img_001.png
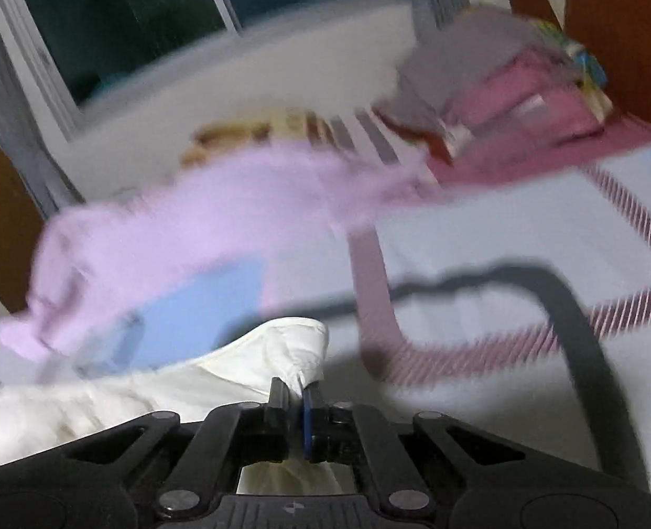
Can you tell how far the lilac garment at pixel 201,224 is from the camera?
21.0 inches
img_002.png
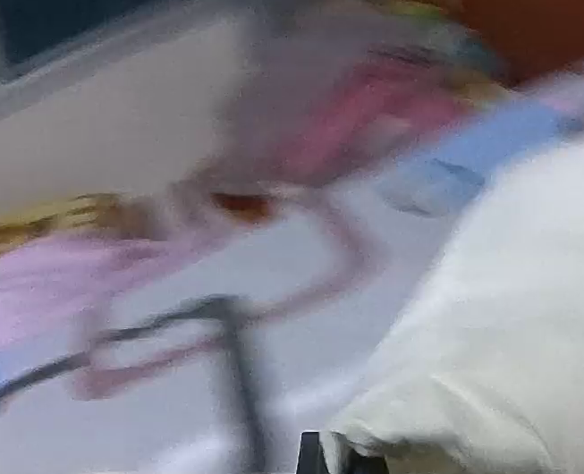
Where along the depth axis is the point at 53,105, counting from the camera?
71.2 inches
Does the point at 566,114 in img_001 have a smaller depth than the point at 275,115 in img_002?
Yes
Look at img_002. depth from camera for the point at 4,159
71.2 inches
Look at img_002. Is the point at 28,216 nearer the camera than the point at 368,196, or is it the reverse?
The point at 368,196
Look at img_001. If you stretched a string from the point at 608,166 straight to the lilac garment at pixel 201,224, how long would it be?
20.2 inches
